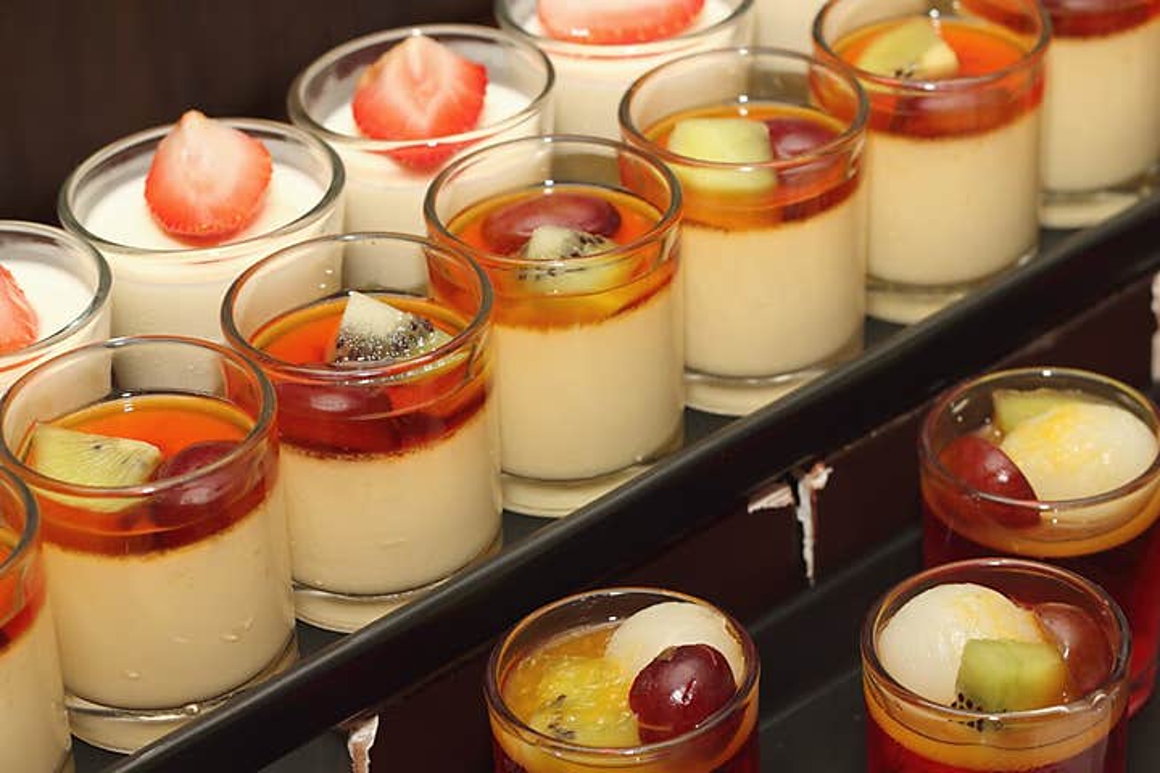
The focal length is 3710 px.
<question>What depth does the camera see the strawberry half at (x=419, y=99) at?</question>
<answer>It's roughly 30.9 in from the lens.</answer>
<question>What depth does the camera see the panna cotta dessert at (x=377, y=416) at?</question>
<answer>It's roughly 28.0 in from the lens.</answer>
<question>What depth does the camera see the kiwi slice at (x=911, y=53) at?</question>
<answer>It's roughly 32.1 in from the lens.</answer>
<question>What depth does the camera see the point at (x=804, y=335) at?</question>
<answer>It's roughly 31.0 in from the lens.</answer>
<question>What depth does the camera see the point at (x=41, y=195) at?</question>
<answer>It's roughly 30.9 in from the lens.</answer>
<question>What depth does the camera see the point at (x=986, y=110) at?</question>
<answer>It's roughly 31.4 in from the lens.</answer>
